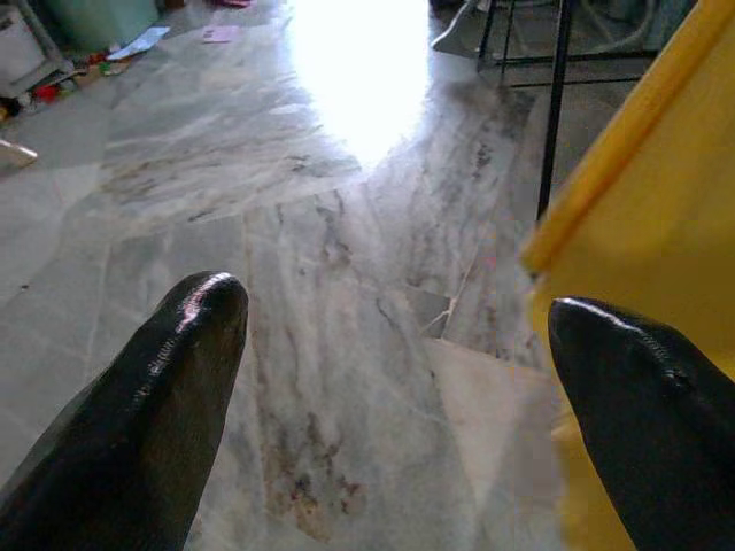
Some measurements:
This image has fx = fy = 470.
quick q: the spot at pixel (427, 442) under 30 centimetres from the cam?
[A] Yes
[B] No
B
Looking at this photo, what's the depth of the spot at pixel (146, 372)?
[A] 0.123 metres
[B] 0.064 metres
B
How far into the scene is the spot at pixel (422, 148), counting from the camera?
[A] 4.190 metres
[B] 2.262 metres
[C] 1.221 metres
C
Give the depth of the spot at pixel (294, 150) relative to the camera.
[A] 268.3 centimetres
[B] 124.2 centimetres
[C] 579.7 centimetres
B
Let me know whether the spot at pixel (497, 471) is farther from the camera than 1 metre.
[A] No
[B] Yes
A
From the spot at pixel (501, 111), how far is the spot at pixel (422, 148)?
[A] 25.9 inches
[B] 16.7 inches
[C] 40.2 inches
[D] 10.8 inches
D
